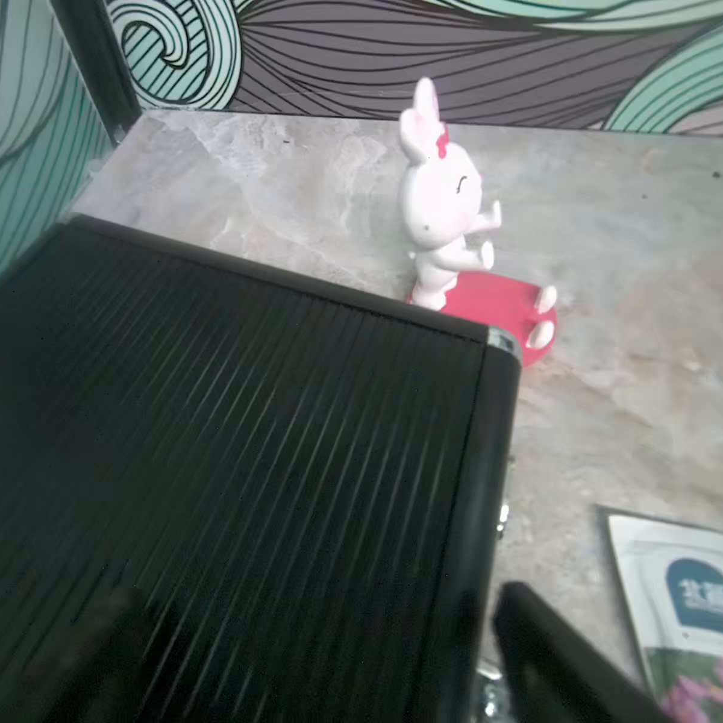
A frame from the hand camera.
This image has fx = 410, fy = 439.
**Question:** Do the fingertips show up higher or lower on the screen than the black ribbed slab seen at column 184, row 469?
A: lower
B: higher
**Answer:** A: lower

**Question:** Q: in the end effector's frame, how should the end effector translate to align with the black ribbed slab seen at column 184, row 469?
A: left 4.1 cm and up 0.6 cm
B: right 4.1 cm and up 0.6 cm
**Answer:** A: left 4.1 cm and up 0.6 cm

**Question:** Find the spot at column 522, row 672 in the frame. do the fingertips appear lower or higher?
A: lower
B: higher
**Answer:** B: higher

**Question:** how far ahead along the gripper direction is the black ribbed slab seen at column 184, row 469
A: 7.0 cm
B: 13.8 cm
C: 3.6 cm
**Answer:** C: 3.6 cm

